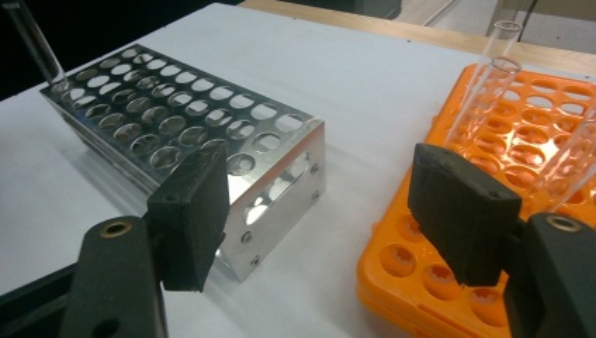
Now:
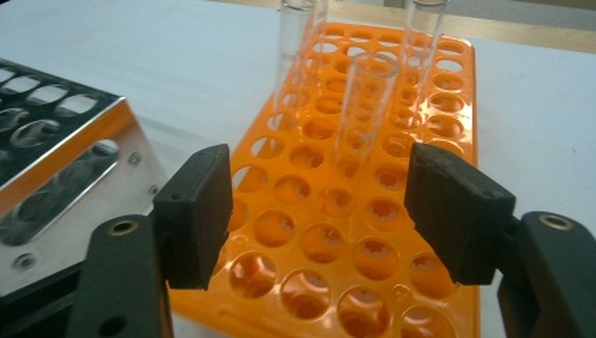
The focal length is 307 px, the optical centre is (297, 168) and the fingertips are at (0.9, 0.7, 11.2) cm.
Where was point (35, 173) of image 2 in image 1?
[271, 172]
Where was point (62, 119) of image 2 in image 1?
[283, 132]
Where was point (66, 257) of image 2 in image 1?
[263, 238]
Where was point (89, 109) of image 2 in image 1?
[300, 126]
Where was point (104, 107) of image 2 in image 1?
[311, 127]
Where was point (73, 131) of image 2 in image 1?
[294, 143]
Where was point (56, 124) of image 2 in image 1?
[279, 136]
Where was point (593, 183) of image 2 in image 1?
out of view
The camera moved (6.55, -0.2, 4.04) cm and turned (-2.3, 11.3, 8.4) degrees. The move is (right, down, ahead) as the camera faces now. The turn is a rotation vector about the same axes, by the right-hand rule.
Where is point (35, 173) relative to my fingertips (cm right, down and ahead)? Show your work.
Same point in image 1: (271, 172)
Lens distortion: small
Corrected for the turn = (271, 172) rotated by (2.3, -11.3, -8.4) degrees = (208, 168)
Shift in x = 208 − 35 = 173 px
Pixels from centre = 208 − 297 = -89 px
Depth = (focal length × move right − pixels from centre × move ahead) ÷ shift = (307 × 6.55 − (-89) × 4.04) ÷ 173 = (2010.85 − (-359.56)) ÷ 173 = 2370.41 ÷ 173 = 13.7 cm
Right of the camera = (x − centre x) × depth ÷ focal length = (35 − 297) × 13.7 ÷ 307 = -11.7 cm
Down from the camera = (y − centre y) × depth ÷ focal length = (173 − 168) × 13.7 ÷ 307 = 0.2 cm
Offset = (right, down, depth) − fingertips = (-11.7, 0.2, 13.7) − (0.9, 0.7, 11.2) = (-12.6, -0.5, 2.5) cm
Between the fingers? no
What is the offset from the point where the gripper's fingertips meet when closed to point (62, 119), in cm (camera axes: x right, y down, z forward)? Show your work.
Same point in image 1: (283, 132)
Lens distortion: small
Corrected for the turn = (283, 132) rotated by (2.3, -11.3, -8.4) degrees = (215, 125)
Shift in x = 215 − 62 = 153 px
Pixels from centre = 215 − 297 = -82 px
Depth = (focal length × move right − pixels from centre × move ahead) ÷ shift = (307 × 6.55 − (-82) × 4.04) ÷ 153 = (2010.85 − (-331.28)) ÷ 153 = 2342.13 ÷ 153 = 15.3 cm
Right of the camera ≈ -11.9 cm
Down from the camera ≈ -2.5 cm
Offset = (right, down, depth) − fingertips = (-11.9, -2.5, 15.3) − (0.9, 0.7, 11.2) = (-12.8, -3.2, 4.1) cm
Between the fingers? no
